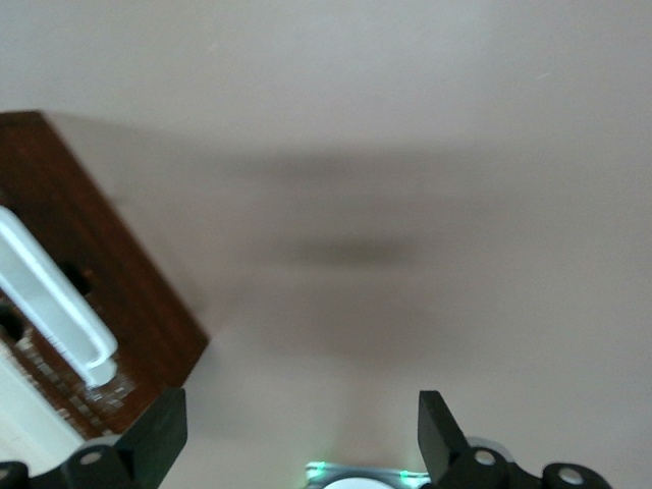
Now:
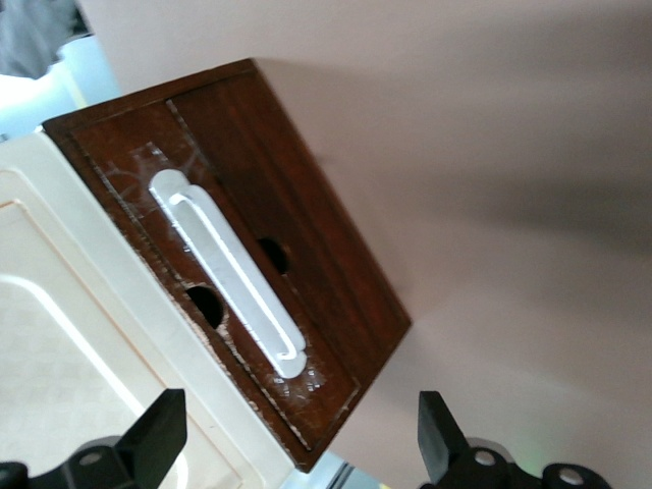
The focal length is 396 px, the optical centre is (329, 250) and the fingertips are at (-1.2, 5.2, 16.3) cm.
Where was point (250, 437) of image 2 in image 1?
[60, 444]
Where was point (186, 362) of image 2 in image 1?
out of view
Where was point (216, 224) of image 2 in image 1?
[20, 241]
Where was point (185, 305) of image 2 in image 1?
out of view
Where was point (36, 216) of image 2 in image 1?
out of view
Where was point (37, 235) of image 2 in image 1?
out of view
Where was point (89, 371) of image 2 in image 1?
out of view
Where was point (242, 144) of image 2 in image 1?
[37, 180]
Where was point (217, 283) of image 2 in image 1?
[18, 299]
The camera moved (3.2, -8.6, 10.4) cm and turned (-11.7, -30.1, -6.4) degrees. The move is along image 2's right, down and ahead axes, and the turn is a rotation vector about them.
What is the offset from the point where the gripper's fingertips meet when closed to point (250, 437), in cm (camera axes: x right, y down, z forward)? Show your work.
Same point in image 1: (60, 444)
Lens distortion: small
Corrected for the turn = (60, 444) rotated by (11.7, 30.1, 6.4) degrees = (297, 313)
Disparity in y = 313 − 437 = -124 px
Pixels from centre = 313 − 250 = 63 px
Depth = (focal length × move down − pixels from centre × move ahead) ÷ disparity = (396 × (-8.6) − 63 × 10.4) ÷ (-124) = (-3405.6 − 655.2) ÷ (-124) = -4060.8 ÷ (-124) = 32.7 cm
Right of the camera ≈ -6.6 cm
Down from the camera ≈ 15.6 cm
Offset = (right, down, depth) − fingertips = (-6.6, 15.6, 32.7) − (-1.2, 5.2, 16.3) = (-5.4, 10.4, 16.4) cm
If I closed now, would that point be between the fingertips? no
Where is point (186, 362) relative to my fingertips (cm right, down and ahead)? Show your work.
Same point in image 1: out of view, so can't triangulate
Depth ≈ 30.7 cm
Right of the camera = (x − centre x) × depth ÷ focal length = (186 − 329) × 30.7 ÷ 396 = -11.1 cm
Down from the camera = (y − centre y) × depth ÷ focal length = (362 − 250) × 30.7 ÷ 396 = 8.7 cm
Offset = (right, down, depth) − fingertips = (-11.1, 8.7, 30.7) − (-1.2, 5.2, 16.3) = (-9.9, 3.5, 14.4) cm
If I closed now, would that point be between the fingertips? no
